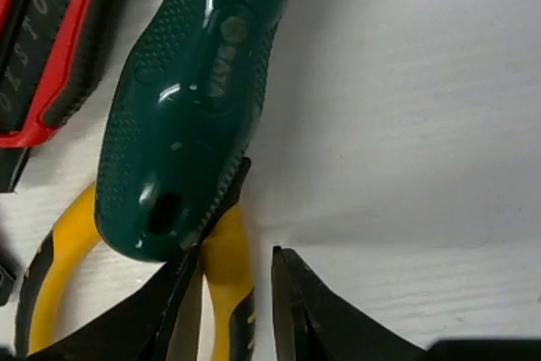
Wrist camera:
Q: What's the camera's distance to the green screwdriver at pixel (200, 90)? Measure in inches.
A: 4.4 inches
Q: What's the left-right separation from the fingertips to the green screwdriver at pixel (200, 90)? Measure in inches.
A: Left by 0.3 inches
Q: What's the straight-line gap from fingertip to the yellow-black pliers at pixel (229, 317)? Measure in inches.
A: 0.7 inches
